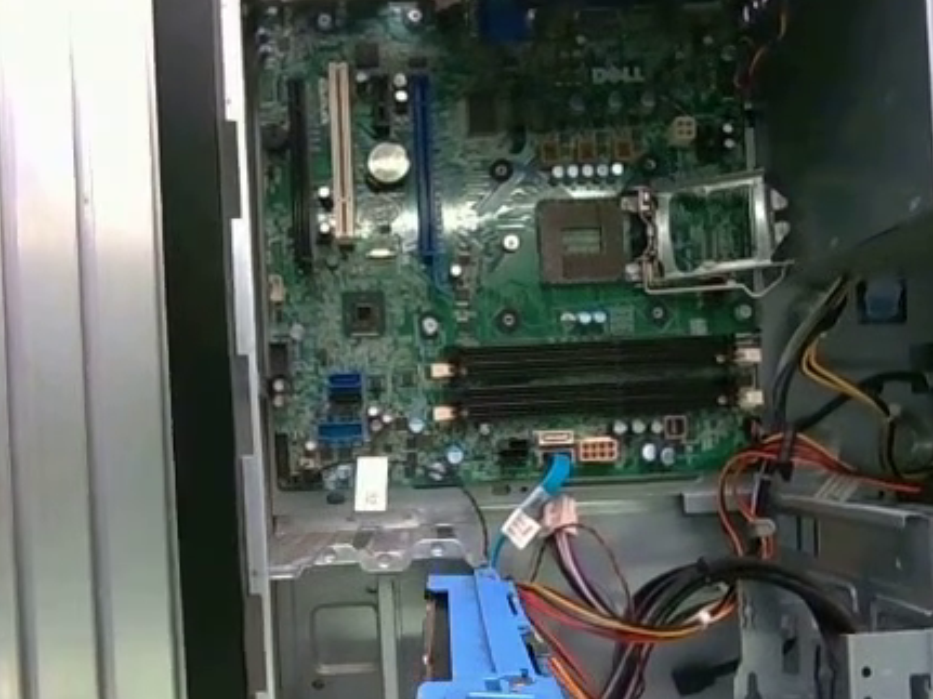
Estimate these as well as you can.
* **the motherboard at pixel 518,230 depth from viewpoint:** 0.427 m
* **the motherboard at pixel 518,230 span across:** 0.246 m
